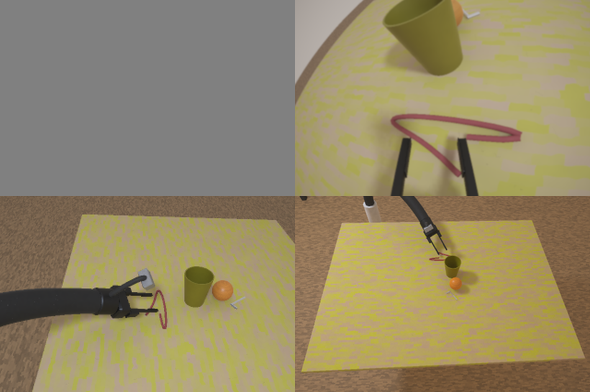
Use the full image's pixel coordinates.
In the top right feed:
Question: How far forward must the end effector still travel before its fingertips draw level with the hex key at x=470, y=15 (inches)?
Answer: Roughly 8.3 inches

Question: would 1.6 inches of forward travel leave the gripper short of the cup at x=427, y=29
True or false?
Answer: True

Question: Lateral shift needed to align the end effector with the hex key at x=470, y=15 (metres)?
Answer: Right: 0.072 metres

